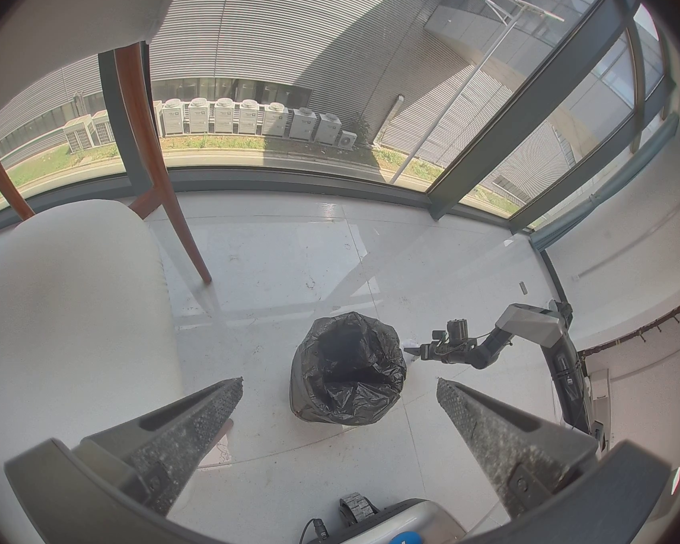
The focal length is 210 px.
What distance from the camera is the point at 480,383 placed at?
2.673 ft

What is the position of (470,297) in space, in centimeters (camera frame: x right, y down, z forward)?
(75.2, 14.0, 107.1)

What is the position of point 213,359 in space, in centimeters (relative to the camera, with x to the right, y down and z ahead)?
(-35.7, 24.6, 49.6)

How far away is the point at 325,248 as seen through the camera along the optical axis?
83.6cm

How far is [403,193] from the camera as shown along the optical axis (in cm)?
115.3

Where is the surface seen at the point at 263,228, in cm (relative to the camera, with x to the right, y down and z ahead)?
(-29.4, -17.2, 76.9)

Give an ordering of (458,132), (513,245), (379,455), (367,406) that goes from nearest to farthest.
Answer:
(367,406), (379,455), (458,132), (513,245)

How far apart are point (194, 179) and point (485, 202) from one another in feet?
6.366

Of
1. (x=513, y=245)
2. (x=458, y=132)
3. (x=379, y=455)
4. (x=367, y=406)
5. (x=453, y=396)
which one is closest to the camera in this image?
(x=453, y=396)

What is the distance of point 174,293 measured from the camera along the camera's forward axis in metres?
0.530

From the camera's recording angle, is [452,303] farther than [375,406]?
Yes

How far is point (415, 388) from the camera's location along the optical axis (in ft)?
2.285

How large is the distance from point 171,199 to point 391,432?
2.824 ft

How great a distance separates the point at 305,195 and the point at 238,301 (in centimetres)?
58.6

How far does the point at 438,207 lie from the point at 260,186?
3.262 feet

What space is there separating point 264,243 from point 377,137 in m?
0.655

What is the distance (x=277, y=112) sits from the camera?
608mm

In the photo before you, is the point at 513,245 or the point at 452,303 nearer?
the point at 452,303

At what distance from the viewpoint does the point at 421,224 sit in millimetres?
1197

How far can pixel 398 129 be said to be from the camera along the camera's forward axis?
2.579 ft

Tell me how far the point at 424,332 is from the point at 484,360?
439 millimetres

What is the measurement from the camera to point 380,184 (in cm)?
108.4

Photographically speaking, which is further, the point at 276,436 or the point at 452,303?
the point at 452,303
